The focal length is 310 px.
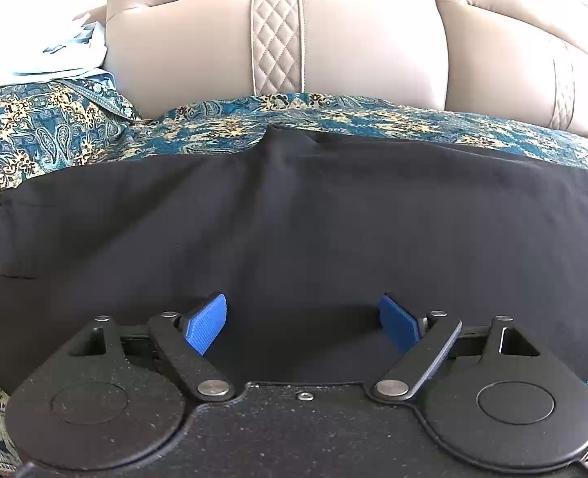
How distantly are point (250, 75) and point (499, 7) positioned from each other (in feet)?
1.887

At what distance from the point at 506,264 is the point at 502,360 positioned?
0.138m

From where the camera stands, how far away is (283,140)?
0.832 feet

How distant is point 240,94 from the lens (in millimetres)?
468

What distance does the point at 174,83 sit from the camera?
45.8 cm

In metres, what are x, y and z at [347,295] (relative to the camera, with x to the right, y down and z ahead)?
(0.028, 0.030, 0.160)

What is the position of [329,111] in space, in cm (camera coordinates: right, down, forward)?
(4.9, -18.1, 40.4)

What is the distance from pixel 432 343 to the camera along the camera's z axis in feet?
0.257

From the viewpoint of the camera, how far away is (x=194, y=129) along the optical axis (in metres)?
0.374

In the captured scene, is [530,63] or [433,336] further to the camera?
[530,63]

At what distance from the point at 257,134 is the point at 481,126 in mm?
315

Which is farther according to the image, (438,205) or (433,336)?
(438,205)

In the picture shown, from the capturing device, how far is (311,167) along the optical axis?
0.232 m

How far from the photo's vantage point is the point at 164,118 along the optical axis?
1.553 ft

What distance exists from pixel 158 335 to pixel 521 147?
0.427 m

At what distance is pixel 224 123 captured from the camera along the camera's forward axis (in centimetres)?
38.2

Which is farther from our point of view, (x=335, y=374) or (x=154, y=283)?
(x=154, y=283)
